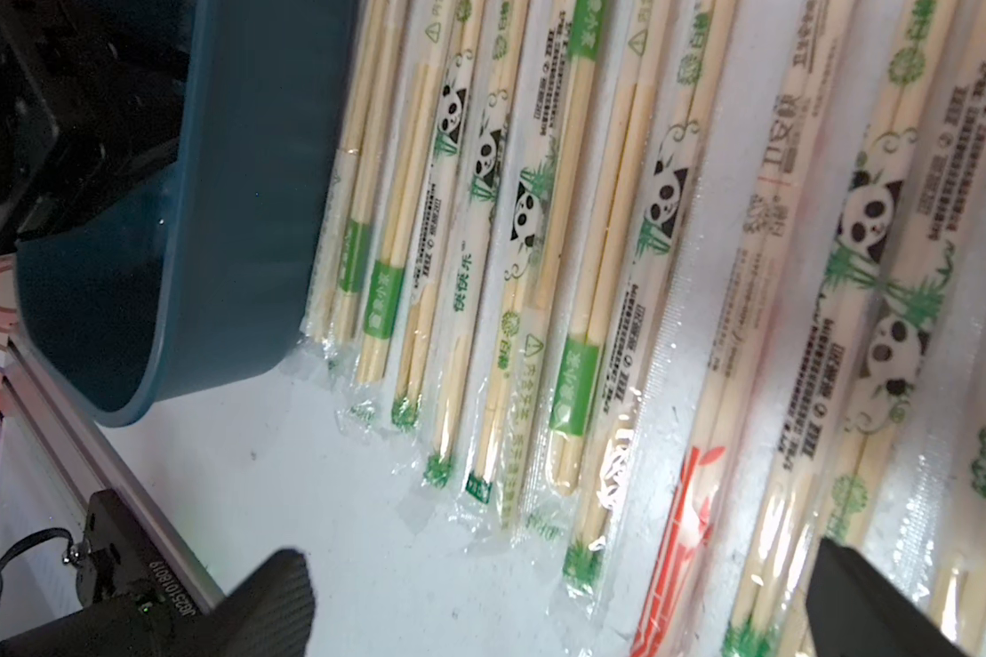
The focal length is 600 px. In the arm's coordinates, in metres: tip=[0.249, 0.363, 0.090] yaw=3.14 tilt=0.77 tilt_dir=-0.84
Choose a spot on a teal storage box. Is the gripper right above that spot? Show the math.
Teal storage box: at (137, 288)
Going straight down, the gripper lands at: (730, 472)
Gap right in the picture ≈ -0.322 m
Gap up in the picture ≈ 0.043 m
Picture right, in the arm's axes = (cos(yaw), sin(yaw)) = (cos(3.14), sin(3.14)) = (-1.000, 0.002)
Picture up, in the arm's axes = (-sin(yaw), cos(yaw)) = (-0.002, -1.000)
Move = gap right · picture right + gap up · picture up = -0.322 · (-1.000, 0.002) + 0.043 · (-0.002, -1.000) = (0.322, -0.044) m
Target = tip + move = (0.249, 0.363) + (0.322, -0.044) = (0.571, 0.319) m
Distance to move = √(0.322² + (-0.044)²) = 0.325 m
Lined up (within 0.02 m)? 0.325 ≥ 0.02, so no
